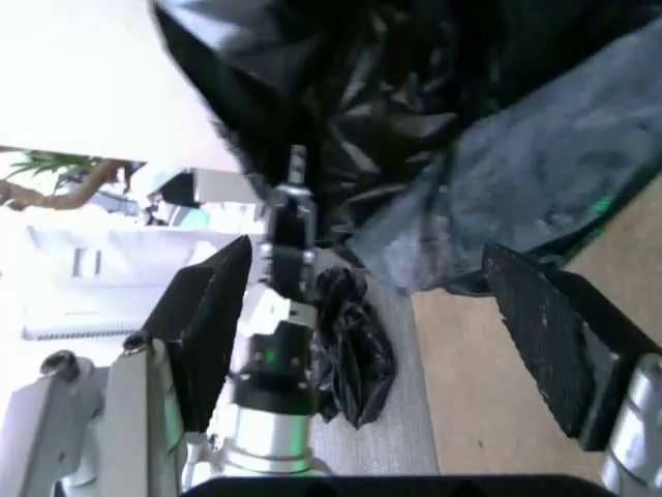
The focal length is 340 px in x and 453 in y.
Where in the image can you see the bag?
(434, 136)

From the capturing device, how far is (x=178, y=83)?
0.535 meters

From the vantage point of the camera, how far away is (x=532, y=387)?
0.548m
